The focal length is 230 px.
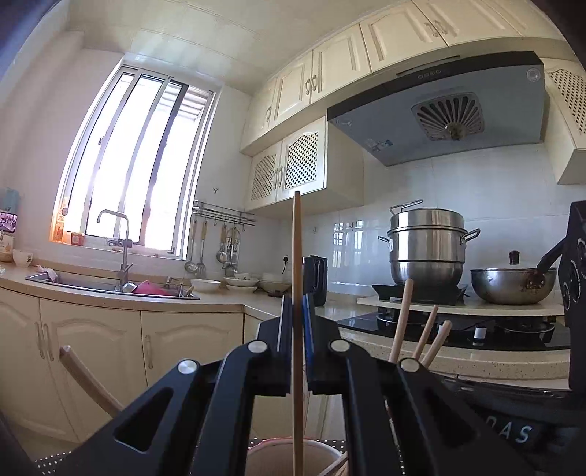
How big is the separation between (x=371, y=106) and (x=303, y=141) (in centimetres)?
56.8

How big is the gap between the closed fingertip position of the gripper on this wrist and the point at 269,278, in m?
1.32

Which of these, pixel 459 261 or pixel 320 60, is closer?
pixel 459 261

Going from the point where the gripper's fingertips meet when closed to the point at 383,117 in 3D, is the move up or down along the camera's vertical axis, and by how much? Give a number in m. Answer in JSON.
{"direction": "up", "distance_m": 0.515}

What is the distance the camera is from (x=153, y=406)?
0.05 metres

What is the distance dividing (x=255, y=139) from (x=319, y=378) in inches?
59.58

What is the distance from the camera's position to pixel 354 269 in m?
1.22

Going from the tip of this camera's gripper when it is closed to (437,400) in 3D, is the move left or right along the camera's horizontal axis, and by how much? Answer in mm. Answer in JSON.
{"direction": "right", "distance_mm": 45}

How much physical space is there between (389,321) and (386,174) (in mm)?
799

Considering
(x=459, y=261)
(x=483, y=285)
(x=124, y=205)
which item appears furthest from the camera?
(x=124, y=205)

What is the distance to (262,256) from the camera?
161.8 cm

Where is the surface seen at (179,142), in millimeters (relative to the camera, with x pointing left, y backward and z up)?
(816, -1326, 727)

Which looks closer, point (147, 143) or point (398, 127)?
point (398, 127)

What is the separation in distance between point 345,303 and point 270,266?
0.72 m

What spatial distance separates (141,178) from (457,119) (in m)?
1.70

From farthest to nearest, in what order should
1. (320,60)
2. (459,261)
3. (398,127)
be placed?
(320,60) > (398,127) > (459,261)

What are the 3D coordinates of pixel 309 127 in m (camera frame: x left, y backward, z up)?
(-0.081, -1.140, 0.656)

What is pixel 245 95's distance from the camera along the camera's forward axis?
61.02 inches

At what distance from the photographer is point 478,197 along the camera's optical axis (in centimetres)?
72.4

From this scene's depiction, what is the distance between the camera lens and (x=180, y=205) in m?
1.34

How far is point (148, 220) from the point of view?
1.20m

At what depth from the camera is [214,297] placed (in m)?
0.95

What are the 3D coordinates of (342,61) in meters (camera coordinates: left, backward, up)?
(-0.236, -0.831, 0.916)

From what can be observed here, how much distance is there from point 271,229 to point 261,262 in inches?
10.29

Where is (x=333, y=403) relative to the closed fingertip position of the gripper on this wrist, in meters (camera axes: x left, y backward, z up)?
(-0.108, -0.381, -0.406)

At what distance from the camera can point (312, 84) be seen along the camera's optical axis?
0.98 m

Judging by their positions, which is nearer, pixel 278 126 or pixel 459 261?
pixel 459 261
